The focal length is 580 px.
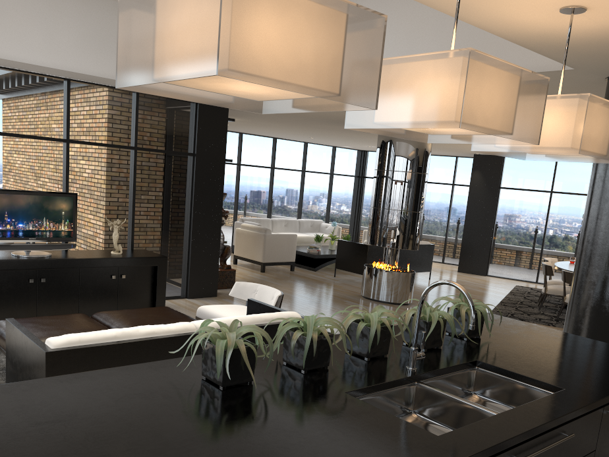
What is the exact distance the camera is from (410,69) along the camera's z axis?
214 cm

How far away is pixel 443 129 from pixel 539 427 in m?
1.18

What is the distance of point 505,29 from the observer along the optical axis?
3345 mm

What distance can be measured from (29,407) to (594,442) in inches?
84.3

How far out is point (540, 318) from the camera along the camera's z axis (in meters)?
9.03

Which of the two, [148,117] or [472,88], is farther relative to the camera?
[148,117]

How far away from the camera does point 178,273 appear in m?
8.25

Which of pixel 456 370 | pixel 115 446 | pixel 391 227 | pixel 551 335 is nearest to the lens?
pixel 115 446

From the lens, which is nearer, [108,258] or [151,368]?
[151,368]

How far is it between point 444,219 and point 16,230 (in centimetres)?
1113

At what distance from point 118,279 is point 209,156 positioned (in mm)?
2281

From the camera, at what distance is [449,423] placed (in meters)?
2.27

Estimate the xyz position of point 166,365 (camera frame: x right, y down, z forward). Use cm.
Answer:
(-54, 53, 224)

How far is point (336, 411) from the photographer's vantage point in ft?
6.32

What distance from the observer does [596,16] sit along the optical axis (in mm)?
2979

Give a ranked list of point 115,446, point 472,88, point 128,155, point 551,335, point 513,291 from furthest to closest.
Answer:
point 513,291 > point 128,155 > point 551,335 > point 472,88 > point 115,446

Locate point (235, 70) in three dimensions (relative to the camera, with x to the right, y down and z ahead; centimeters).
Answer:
(-16, -36, 138)

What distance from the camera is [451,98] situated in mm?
2009

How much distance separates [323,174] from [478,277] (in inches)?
188

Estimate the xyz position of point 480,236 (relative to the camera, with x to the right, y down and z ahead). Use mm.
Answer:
(4050, 192, 13506)

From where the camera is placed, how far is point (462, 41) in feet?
15.9

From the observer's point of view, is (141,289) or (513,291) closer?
(141,289)

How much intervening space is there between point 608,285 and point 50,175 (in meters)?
5.99
